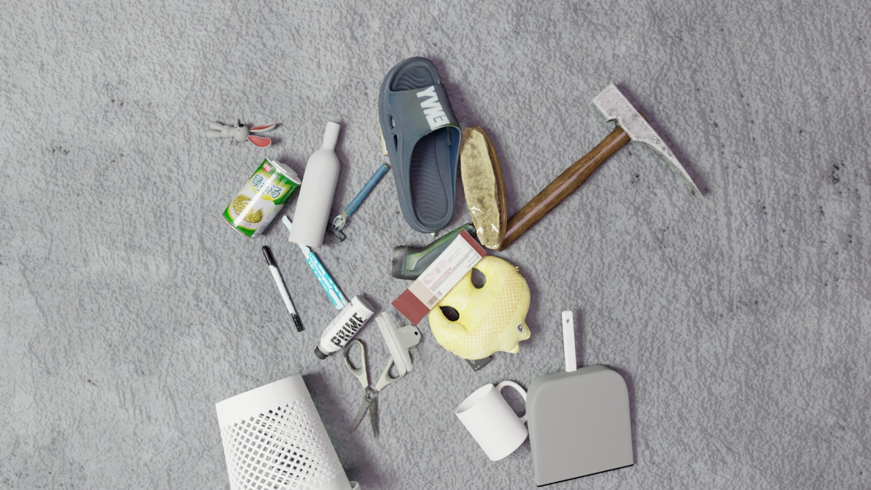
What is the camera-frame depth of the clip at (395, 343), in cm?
99.1
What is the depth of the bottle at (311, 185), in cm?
97.7
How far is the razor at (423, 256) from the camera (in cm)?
97.3
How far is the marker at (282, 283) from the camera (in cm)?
101.4
